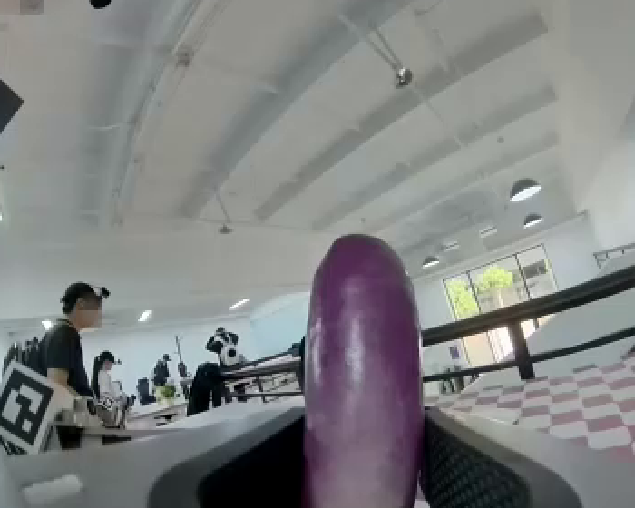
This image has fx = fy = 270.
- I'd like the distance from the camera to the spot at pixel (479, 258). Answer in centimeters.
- Looks like 603.4 centimeters.
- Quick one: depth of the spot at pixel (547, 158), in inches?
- I'd say 177.4 inches.
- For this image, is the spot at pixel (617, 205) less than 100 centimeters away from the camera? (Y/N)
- N
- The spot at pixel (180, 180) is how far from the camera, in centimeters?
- Looks like 397.0 centimeters.
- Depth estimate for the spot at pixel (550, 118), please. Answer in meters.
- 3.583 meters, roughly.
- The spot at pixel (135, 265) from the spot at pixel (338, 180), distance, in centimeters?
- 409.5 centimeters or so.
